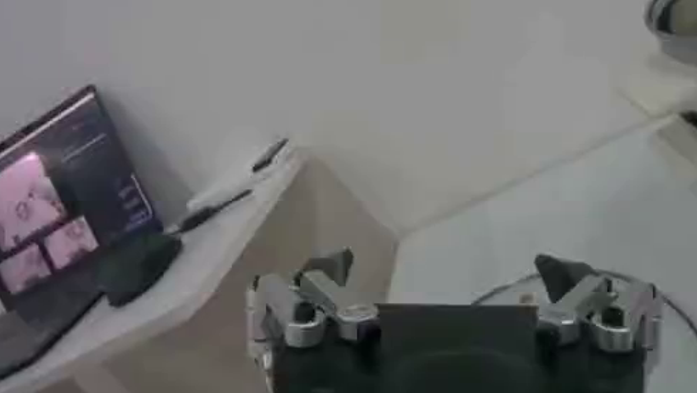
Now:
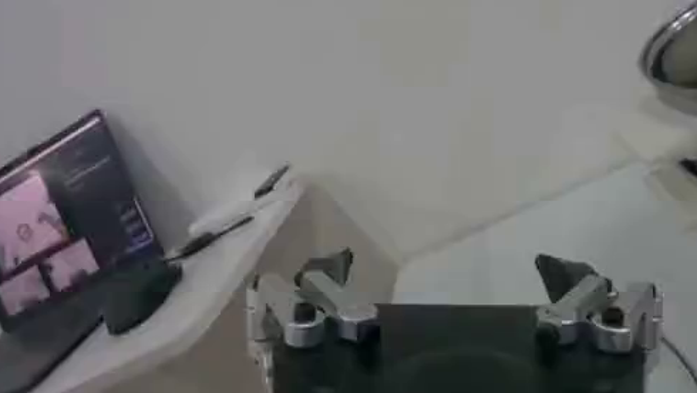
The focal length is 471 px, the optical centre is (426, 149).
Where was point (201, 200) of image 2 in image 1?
[199, 175]
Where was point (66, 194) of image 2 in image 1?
[62, 171]
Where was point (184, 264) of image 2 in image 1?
[183, 238]
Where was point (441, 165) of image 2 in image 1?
[441, 137]
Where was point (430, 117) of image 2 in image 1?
[428, 87]
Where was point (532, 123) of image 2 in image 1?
[532, 92]
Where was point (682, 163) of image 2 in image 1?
[687, 117]
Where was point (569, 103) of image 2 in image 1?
[570, 71]
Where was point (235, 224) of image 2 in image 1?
[233, 198]
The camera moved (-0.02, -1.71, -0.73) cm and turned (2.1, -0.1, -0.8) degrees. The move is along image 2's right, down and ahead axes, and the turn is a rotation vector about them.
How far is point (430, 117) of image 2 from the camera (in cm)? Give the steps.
Match in image 1: (428, 87)
Lens distortion: small
Corrected for the turn = (428, 87) rotated by (-2.1, 0.1, 0.8) degrees = (430, 105)
Disparity in y = 105 - 117 = -12 px
Pixels from centre = 105 - 149 = -44 px
Depth = (focal length · move down - pixels from centre · move ahead) / disparity = (471 · (-1.71) - (-44) · (-0.73)) / (-12) = (-805.41 - 32.12) / (-12) = -837.53 / (-12) = 69.8 cm
